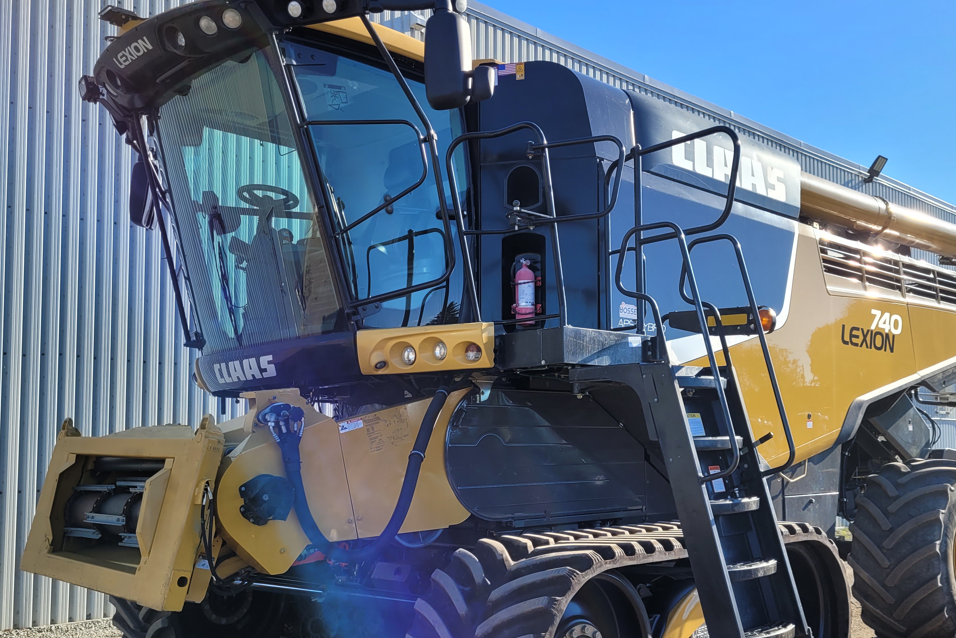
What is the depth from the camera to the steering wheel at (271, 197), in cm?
560.0
